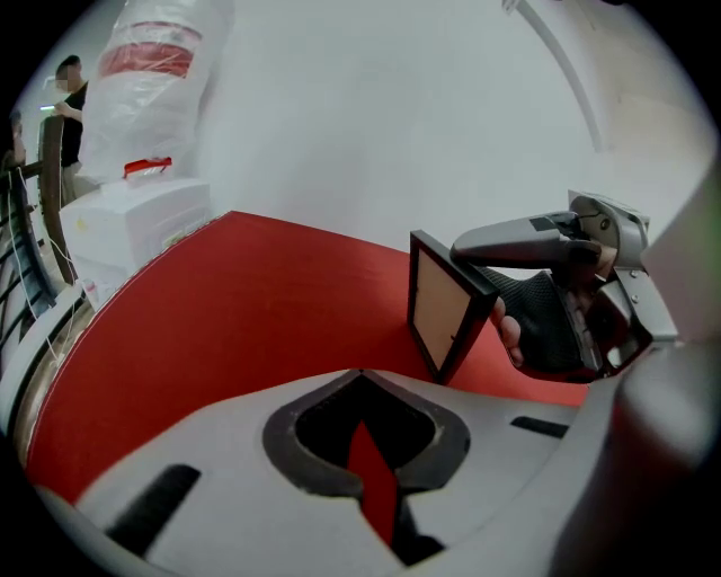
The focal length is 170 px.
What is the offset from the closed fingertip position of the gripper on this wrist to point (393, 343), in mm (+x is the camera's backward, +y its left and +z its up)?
(-113, -37, -22)

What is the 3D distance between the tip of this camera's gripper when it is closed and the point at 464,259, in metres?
0.102

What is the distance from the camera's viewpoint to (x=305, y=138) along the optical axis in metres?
0.352

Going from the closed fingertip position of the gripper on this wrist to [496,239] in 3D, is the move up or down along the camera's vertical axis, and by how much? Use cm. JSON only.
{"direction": "up", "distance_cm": 8.6}

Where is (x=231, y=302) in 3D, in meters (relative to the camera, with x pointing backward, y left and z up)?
(-0.183, 0.161, -0.018)

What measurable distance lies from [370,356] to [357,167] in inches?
18.88

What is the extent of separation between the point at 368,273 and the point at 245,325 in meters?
0.259

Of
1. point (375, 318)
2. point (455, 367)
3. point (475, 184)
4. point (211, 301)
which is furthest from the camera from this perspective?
point (475, 184)

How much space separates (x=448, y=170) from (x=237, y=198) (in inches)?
25.91

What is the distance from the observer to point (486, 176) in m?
0.464

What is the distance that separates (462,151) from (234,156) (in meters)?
0.683

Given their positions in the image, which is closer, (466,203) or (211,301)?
(211,301)

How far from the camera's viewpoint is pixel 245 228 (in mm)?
351

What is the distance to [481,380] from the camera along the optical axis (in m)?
0.206

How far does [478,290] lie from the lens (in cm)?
9.5

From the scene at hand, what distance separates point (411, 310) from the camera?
0.231m

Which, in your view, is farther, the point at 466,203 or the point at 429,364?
the point at 466,203

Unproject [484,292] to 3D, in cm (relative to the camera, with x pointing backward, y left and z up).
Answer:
(-9.2, -7.7, -0.3)

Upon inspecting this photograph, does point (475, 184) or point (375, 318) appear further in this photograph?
point (475, 184)

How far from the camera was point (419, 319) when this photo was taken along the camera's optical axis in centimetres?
21.0

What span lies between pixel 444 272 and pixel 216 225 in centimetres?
46.7

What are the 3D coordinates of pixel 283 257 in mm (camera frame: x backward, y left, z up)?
(-304, 146, 58)

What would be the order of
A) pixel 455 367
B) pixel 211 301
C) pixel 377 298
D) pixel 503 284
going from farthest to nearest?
pixel 377 298 > pixel 211 301 > pixel 455 367 > pixel 503 284

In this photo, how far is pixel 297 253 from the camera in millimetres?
336

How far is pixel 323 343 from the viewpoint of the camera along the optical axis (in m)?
0.188

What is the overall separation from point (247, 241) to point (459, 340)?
0.388 meters

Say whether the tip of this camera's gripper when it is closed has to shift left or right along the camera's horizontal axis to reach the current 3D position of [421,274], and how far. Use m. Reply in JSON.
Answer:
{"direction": "right", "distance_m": 0.059}
